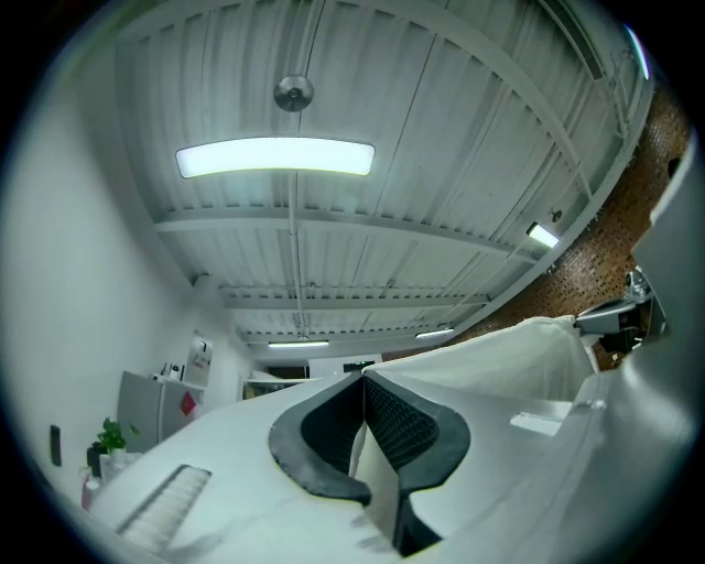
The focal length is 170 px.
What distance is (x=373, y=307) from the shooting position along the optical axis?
2688 mm

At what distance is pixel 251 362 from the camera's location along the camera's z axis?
11.368 ft

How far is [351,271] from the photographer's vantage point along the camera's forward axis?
7.066 feet

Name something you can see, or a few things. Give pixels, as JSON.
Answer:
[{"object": "cloth", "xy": [376, 485]}]

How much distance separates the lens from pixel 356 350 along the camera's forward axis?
412.2 cm

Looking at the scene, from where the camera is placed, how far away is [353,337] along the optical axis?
3.89 m

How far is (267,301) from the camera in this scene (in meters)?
2.35

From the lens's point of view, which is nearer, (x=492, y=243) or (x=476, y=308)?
(x=492, y=243)

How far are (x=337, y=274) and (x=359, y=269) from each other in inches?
11.79

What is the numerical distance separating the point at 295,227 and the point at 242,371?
342.0 cm

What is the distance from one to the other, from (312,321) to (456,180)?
314.5 cm

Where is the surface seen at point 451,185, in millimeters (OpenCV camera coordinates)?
(912, -972, 1329)

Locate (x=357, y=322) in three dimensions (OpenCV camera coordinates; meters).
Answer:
(0.027, 0.768, 3.502)

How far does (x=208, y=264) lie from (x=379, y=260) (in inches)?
85.21

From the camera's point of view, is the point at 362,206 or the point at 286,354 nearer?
the point at 362,206

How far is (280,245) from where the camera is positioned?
1.66 metres

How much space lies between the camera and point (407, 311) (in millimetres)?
3408

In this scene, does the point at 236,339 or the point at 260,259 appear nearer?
the point at 260,259
